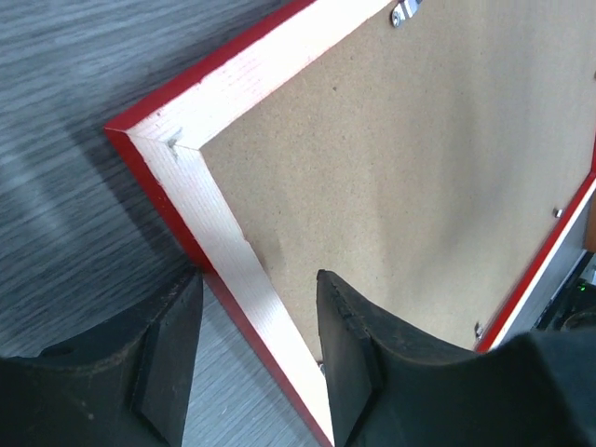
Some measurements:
[request] What's the 3D distance point <341, 223> to point <27, 75>? Measure in cm.
[reply] 13.5 centimetres
[request] What's the 3D distance point <239, 413> to point <564, 184>? Measure in cm.
[reply] 43.2 centimetres
[request] What's the 3D distance point <169, 291> to point <180, 231>? Measure in cm.
[reply] 2.6 centimetres
[request] What's the depth of point <341, 223> in this frame? Measure in cm.
[reply] 19.1 centimetres
[request] the camera and point <169, 291> less than 20 centimetres apart? Reply YES or NO.
[reply] YES
[request] Out of point <239, 413> and point <27, 75>, which is closer in?
[reply] point <27, 75>
